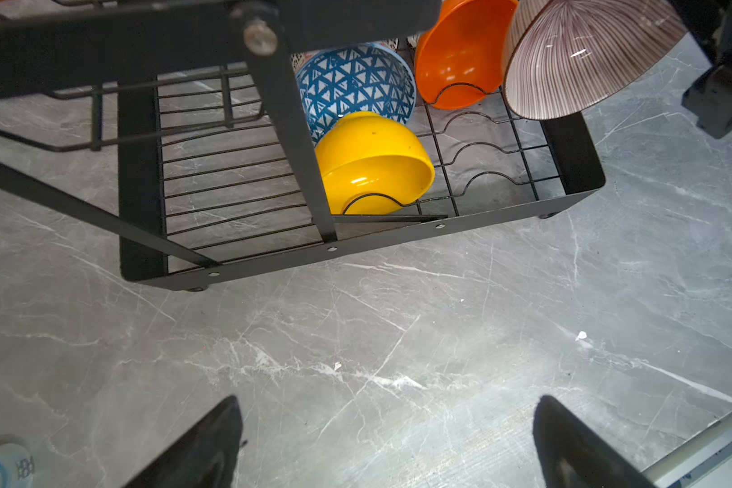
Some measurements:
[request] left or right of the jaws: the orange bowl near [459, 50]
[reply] right
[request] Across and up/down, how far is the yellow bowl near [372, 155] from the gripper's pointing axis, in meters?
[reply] 0.014m to the left, 0.043m up
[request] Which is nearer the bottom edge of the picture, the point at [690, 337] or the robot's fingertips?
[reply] the robot's fingertips
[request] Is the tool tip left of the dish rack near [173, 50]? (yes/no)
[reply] no
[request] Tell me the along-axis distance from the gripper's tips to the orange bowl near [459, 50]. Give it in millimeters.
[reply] about 310mm
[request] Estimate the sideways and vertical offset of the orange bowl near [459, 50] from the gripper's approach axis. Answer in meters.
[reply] 0.071m to the right, 0.113m up
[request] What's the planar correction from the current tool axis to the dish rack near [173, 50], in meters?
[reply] 0.056m to the left, 0.094m up
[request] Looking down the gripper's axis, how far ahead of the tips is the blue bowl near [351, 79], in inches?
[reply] about 9.6in
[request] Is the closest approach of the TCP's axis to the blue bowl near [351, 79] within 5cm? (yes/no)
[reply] no
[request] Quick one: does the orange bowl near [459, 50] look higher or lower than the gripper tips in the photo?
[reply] higher
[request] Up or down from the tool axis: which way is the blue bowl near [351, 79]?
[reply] up
